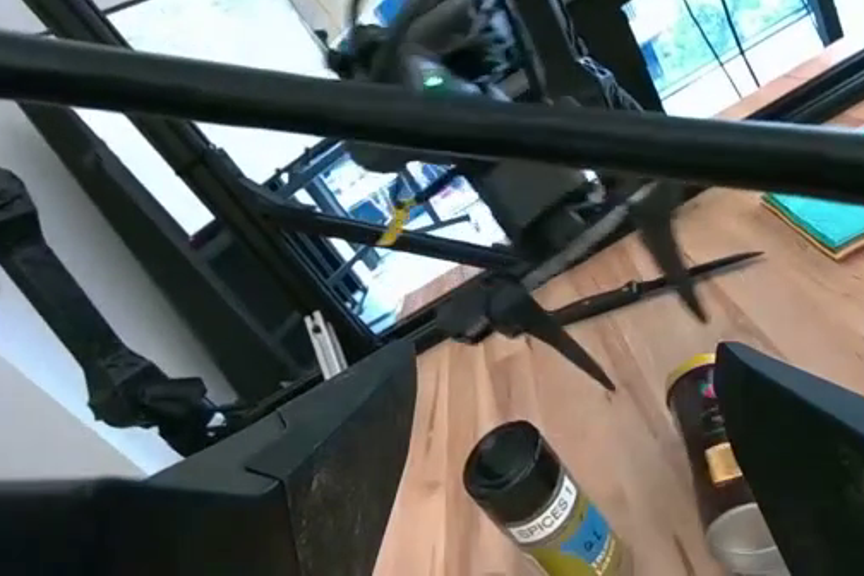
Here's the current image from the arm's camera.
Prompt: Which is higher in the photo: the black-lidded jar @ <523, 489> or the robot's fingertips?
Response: the robot's fingertips

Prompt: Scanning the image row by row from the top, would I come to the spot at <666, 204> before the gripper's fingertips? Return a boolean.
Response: true

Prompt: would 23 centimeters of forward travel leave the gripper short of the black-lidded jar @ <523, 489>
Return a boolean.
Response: false

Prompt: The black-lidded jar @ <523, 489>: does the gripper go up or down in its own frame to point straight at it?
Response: down

